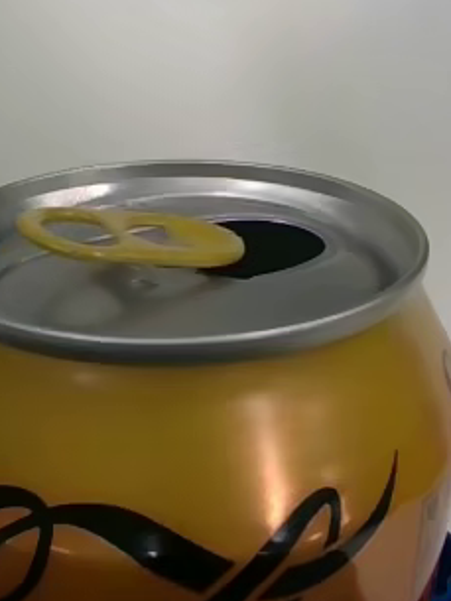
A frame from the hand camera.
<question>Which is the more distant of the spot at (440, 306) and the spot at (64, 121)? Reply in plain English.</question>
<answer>It would be the spot at (64, 121).</answer>
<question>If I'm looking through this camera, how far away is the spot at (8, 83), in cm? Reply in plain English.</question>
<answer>42.7 centimeters or so.</answer>
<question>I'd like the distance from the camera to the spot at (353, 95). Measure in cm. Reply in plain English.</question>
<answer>Looks like 38.7 centimeters.</answer>
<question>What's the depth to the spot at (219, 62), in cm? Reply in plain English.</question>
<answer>About 41.5 centimeters.</answer>
